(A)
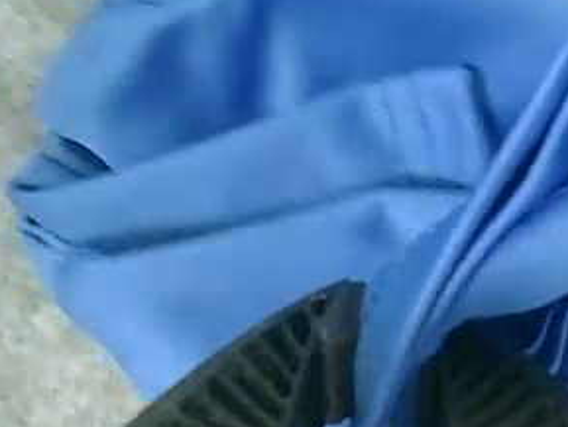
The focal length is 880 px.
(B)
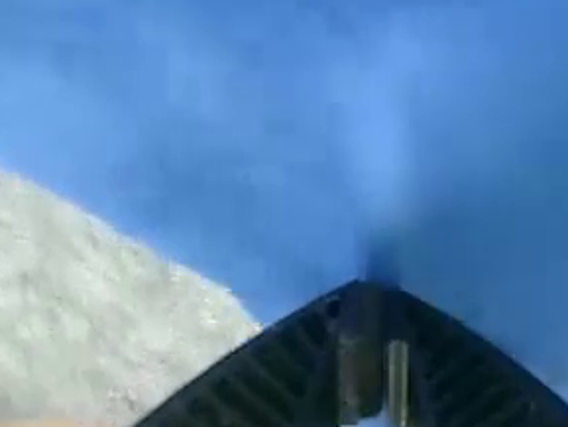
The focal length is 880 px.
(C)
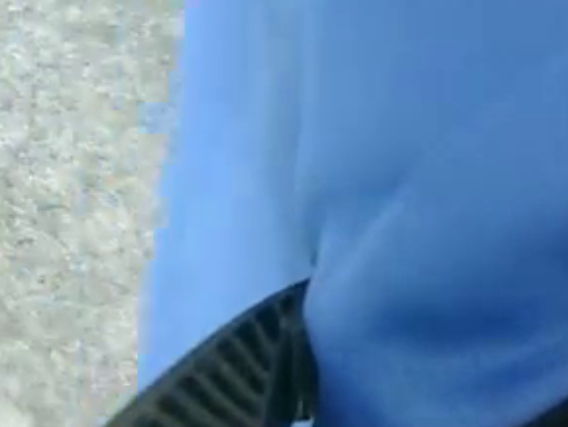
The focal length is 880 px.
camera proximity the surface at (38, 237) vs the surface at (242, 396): the surface at (242, 396)
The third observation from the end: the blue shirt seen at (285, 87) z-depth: 163 mm
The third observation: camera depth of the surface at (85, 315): 233 mm
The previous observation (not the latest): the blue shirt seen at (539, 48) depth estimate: 122 mm
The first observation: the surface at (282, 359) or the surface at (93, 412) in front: the surface at (282, 359)
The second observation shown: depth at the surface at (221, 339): 194 mm
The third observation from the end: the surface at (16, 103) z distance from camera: 189 mm
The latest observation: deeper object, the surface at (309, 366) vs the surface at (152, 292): the surface at (152, 292)
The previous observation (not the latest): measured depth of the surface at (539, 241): 139 mm
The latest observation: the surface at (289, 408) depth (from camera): 114 mm
